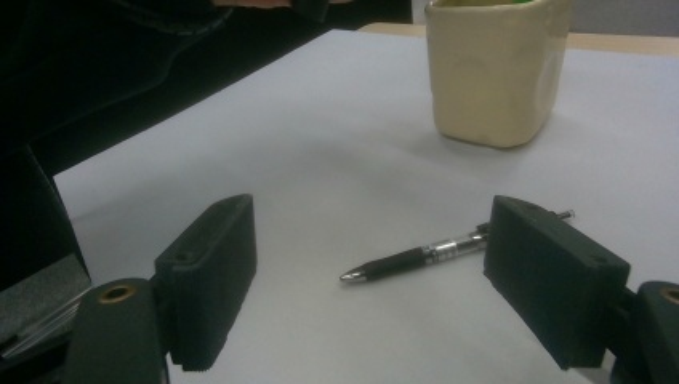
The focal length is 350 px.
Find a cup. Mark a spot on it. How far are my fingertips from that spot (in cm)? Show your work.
Where the fingertips would meet: pixel (366, 219), depth ≈ 11.2 cm
Cup: pixel (495, 39), depth ≈ 22.4 cm
Forward = object depth - fingertip depth = 22.4 - 11.2 = 11.2 cm
Right of the fingertips ≈ 9.3 cm
Down from the fingertips ≈ -10.8 cm
Distance = √(forward² + right² + down²) = √(11.2² + 9.3² + (-10.8)²) = 18.1 cm
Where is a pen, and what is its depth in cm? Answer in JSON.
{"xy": [428, 255], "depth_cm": 21.4}
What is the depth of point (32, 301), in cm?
117.1
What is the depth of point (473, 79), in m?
0.252
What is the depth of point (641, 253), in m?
0.192
